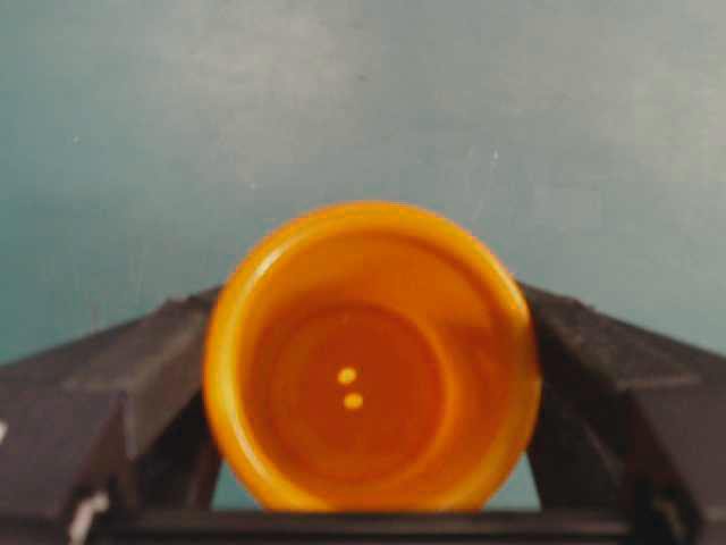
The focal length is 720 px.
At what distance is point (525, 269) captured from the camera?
277 mm

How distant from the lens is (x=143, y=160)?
0.274 m

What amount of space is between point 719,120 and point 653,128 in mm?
32

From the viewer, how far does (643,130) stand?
11.82 inches

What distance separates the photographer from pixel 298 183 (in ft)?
0.910

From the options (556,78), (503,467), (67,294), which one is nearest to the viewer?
(503,467)

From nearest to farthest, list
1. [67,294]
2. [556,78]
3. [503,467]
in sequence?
[503,467] < [67,294] < [556,78]

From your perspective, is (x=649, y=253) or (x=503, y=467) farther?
(x=649, y=253)

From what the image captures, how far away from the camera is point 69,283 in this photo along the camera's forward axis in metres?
0.258

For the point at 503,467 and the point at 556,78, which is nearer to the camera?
the point at 503,467

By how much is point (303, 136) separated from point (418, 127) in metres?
0.046

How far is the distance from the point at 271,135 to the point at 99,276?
0.276 feet

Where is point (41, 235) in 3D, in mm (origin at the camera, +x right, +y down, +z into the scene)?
(-112, -12, 262)

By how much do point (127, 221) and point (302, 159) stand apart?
70 millimetres

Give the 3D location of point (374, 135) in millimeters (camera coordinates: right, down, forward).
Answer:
(10, -52, 286)

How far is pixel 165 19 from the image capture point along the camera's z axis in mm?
292

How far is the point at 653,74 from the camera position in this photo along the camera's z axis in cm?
30.9

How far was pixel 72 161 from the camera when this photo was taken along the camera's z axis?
271 millimetres

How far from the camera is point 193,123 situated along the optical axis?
0.280 m

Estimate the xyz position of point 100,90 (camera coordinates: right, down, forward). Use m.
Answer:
(-0.097, -0.069, 0.281)

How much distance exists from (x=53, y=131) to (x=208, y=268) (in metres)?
0.081

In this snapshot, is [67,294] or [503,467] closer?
[503,467]

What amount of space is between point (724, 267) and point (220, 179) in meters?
0.201
